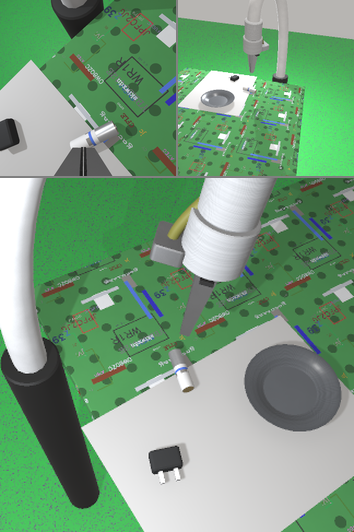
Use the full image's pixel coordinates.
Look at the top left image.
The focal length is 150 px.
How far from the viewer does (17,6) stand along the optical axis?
1.263 meters

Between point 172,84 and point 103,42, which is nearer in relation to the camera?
point 172,84

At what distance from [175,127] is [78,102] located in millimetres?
144

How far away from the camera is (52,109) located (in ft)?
0.808

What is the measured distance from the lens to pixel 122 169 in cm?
21.3

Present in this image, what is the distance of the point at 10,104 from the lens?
10.35 inches

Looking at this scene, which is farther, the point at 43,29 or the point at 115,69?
the point at 43,29

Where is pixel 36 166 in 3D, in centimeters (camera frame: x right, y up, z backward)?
(-8.4, -12.6, -23.6)

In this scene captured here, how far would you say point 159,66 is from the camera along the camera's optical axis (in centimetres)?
22.6

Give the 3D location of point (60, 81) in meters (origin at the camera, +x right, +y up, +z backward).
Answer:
(-0.046, 0.011, -0.252)

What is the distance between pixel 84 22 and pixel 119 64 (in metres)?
0.097

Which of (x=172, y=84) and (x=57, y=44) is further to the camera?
(x=57, y=44)

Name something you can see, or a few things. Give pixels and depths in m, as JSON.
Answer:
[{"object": "battery", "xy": [95, 136], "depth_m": 0.206}, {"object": "plug", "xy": [5, 134], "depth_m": 0.232}]

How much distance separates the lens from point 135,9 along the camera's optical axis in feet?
0.812

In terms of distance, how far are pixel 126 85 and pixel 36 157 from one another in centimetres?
18.6

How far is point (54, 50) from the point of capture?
3.698ft

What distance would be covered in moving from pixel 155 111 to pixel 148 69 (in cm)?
6.3

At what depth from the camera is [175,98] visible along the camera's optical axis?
21.5cm
